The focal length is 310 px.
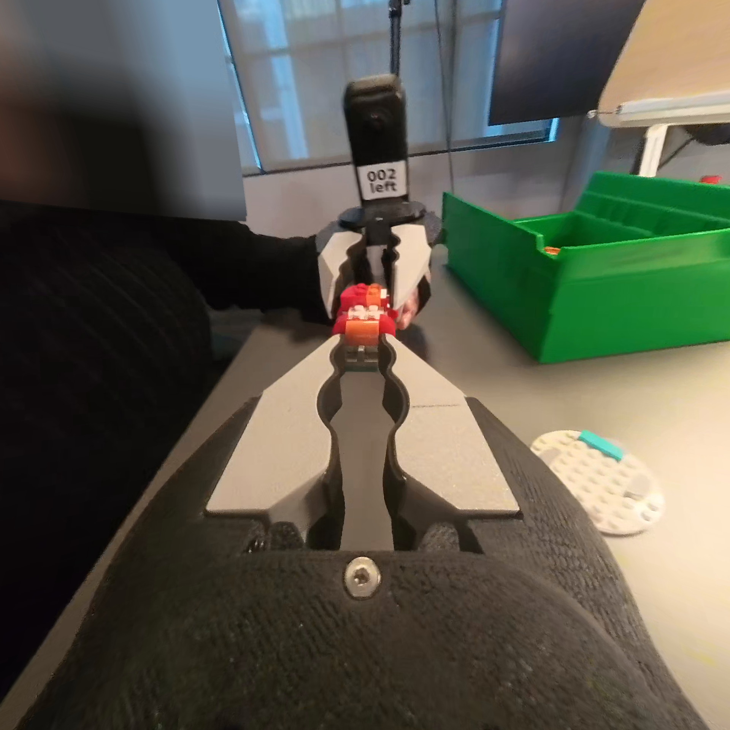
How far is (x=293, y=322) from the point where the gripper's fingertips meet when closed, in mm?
245

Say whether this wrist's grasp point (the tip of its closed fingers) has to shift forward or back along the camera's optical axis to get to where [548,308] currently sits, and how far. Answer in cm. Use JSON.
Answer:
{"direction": "forward", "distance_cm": 7.6}

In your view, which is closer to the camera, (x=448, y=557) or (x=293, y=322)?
(x=448, y=557)

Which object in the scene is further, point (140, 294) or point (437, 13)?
point (437, 13)

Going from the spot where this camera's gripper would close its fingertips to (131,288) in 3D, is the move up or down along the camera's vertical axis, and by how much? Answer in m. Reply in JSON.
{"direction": "up", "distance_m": 0.043}

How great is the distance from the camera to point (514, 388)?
0.797 feet

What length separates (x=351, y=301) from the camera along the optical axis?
0.527ft

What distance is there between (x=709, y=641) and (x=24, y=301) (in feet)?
1.169

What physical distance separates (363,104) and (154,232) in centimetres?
24.0

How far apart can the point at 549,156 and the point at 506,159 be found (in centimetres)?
31.3

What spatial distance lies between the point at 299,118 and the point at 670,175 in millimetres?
2808

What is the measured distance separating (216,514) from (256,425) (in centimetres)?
2.6

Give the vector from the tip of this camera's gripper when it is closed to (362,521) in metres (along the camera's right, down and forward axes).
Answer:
(-0.001, 0.101, 0.018)

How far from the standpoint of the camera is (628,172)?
83.34 inches

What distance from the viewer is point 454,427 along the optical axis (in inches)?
3.32

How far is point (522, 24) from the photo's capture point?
982 mm

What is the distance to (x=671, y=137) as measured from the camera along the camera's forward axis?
1265mm

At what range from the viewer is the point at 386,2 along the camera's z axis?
1967 millimetres

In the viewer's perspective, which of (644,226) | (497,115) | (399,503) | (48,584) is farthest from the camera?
(497,115)

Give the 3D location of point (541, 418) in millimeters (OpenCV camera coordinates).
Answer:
(125, 38, 216)

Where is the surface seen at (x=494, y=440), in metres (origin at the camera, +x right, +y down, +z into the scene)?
(0.034, 0.020, 0.080)

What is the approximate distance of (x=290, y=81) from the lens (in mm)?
2229

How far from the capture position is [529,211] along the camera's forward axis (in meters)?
2.541

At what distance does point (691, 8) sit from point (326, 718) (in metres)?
0.667

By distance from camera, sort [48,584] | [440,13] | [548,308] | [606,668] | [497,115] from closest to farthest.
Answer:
1. [606,668]
2. [48,584]
3. [548,308]
4. [497,115]
5. [440,13]

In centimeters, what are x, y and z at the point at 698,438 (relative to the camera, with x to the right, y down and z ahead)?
(20.7, 4.6, 19.1)

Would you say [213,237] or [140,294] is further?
[213,237]
